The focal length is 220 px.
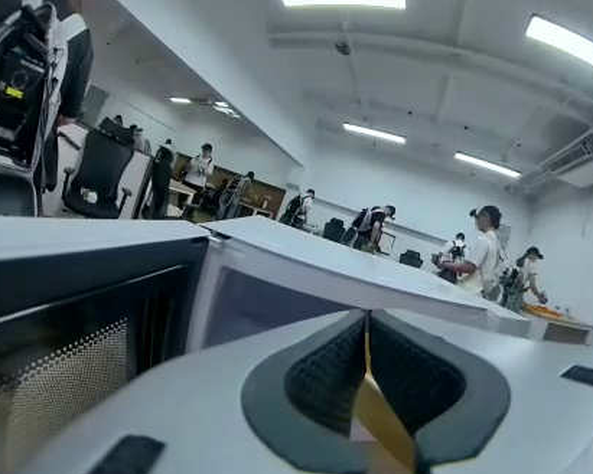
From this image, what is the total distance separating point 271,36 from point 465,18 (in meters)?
2.71

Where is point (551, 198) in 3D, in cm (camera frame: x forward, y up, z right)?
(241.5, 61.5, 505.5)

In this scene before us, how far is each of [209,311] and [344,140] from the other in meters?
5.27

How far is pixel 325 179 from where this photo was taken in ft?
16.34

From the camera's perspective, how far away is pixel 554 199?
231.8 cm

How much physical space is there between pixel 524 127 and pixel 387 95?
2371 mm

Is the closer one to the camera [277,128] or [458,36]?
[458,36]

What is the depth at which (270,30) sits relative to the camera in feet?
8.34

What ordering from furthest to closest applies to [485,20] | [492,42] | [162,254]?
[492,42] → [485,20] → [162,254]

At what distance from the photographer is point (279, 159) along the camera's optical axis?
4889mm

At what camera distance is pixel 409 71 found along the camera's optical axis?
7.243 feet

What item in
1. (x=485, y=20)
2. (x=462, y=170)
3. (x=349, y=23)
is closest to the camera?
(x=485, y=20)

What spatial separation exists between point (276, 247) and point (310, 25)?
3504 millimetres

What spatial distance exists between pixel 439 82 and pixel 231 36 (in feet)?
9.72

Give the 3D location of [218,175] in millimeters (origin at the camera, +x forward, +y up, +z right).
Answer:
(5413, 1492, -1989)

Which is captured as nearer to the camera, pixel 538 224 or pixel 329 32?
pixel 329 32

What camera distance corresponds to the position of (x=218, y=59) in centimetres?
233.3

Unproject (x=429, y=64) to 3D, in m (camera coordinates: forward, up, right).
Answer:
(1.764, 2.085, 1.473)

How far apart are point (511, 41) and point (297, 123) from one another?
3.99m

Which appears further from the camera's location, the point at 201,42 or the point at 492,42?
the point at 201,42

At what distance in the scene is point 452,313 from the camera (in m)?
0.22

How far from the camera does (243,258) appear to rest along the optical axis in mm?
216

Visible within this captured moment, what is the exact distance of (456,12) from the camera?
43.19 inches
